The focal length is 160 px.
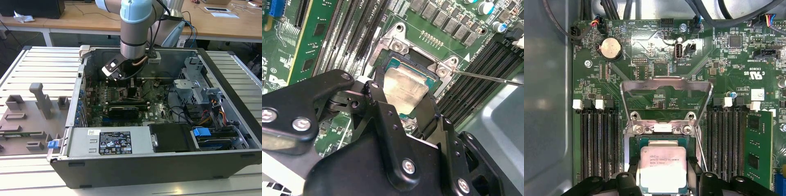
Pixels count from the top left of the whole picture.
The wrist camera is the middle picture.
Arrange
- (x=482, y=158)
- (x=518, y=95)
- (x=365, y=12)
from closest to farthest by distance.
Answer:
(x=482, y=158) < (x=365, y=12) < (x=518, y=95)

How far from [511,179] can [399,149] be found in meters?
0.11

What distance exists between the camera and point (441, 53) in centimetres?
14.1

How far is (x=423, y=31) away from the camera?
13.1cm

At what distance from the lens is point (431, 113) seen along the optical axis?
0.419ft

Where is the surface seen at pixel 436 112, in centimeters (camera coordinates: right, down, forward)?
(3.4, 1.2, 12.5)

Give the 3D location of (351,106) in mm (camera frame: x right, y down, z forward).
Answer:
(-25, 6, 102)

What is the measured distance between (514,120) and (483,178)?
8.0 cm

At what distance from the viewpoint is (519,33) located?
0.387ft

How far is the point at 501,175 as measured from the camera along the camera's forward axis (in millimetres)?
90

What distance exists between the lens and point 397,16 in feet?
0.41

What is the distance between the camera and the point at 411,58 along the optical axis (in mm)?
142

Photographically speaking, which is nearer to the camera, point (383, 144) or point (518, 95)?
point (383, 144)

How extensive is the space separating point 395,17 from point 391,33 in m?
0.01

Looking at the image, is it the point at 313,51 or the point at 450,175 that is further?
the point at 313,51

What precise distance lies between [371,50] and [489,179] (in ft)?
0.40

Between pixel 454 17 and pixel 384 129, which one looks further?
pixel 454 17

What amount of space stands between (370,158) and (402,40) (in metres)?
0.10

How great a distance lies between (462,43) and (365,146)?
11.9cm

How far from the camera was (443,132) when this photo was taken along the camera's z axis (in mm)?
101

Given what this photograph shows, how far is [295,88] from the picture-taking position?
2.91 inches

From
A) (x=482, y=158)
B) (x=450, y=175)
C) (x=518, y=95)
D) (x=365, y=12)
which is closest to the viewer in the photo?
(x=450, y=175)

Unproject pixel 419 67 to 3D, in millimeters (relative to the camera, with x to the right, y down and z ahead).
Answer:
(24, -27, 144)
